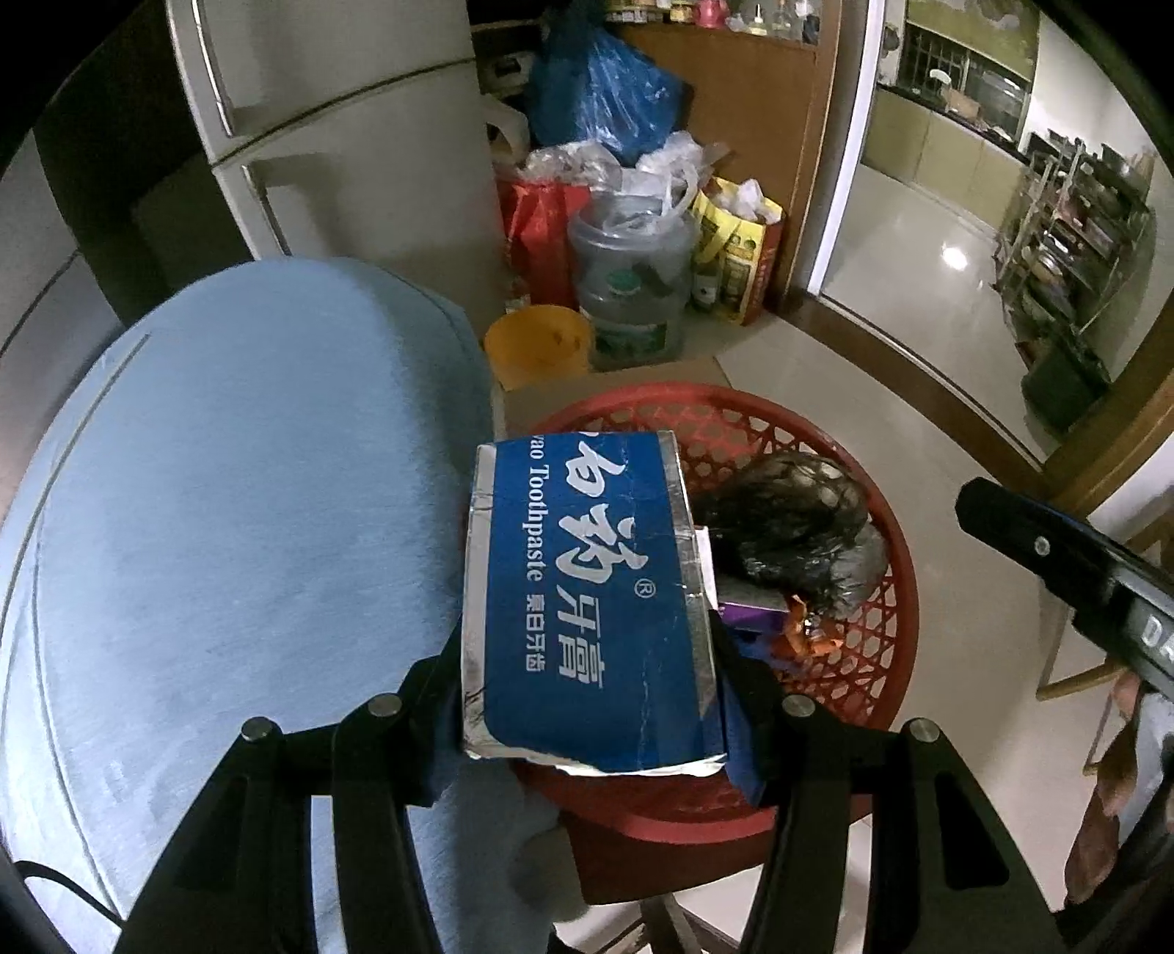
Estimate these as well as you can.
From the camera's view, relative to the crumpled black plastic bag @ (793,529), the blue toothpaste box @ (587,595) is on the left.
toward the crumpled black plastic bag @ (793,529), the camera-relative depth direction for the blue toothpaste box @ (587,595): farther
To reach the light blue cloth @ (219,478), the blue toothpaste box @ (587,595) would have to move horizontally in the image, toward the left.
